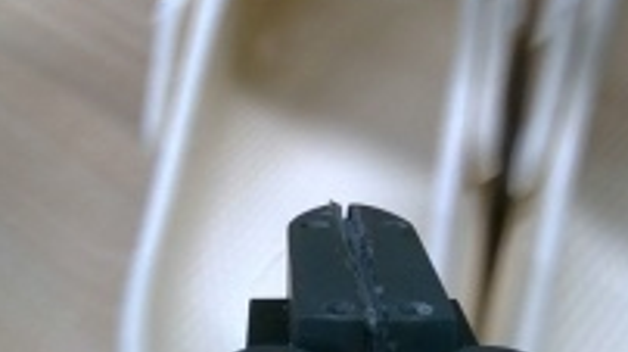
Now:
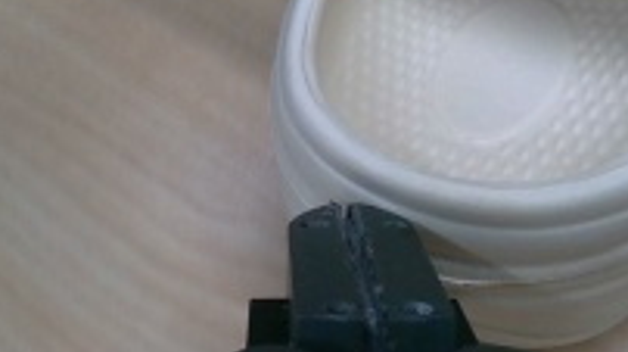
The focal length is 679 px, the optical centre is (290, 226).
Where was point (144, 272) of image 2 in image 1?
[58, 287]
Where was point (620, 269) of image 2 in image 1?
hidden
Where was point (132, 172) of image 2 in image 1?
[54, 215]
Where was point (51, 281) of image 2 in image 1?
out of view
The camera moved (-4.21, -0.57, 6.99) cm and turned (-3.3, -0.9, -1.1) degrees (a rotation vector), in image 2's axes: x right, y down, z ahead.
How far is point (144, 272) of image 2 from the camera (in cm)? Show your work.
In image 1: (58, 287)
Lens distortion: small
With the camera's turn undone = (58, 287) rotated by (3.3, 0.9, 1.1) degrees = (70, 243)
Disparity in x = 70 - 144 = -74 px
Pixels from centre = 70 - 290 = -220 px
Depth = (focal length · move right - pixels from centre · move ahead) / disparity = (679 · (-4.21) - (-220) · 6.99) / (-74) = (-2858.59 - (-1537.8)) / (-74) = -1320.79 / (-74) = 17.8 cm
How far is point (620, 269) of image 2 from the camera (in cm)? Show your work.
In image 1: hidden, so can't triangulate
Estimated depth ≈ 10.8 cm
